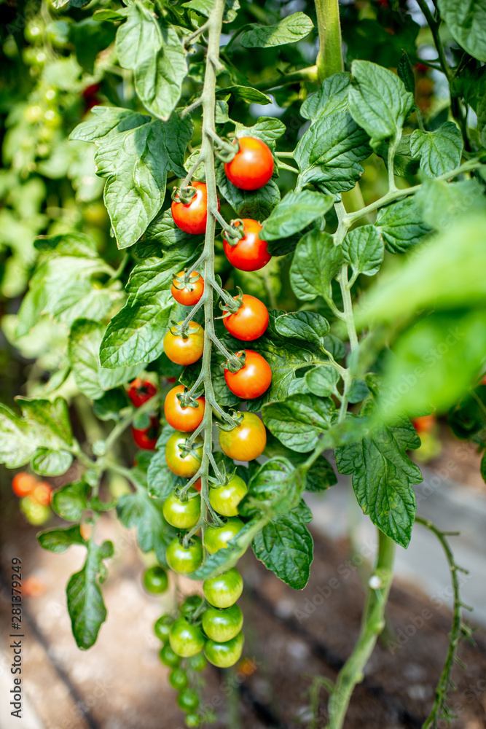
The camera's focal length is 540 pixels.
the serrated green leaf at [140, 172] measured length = 8.5 centimeters
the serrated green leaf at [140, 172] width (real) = 5.3 centimeters
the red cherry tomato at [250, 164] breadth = 2.8 centimeters
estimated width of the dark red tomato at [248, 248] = 2.9 centimeters
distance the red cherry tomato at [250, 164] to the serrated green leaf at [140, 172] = 7.4 centimeters
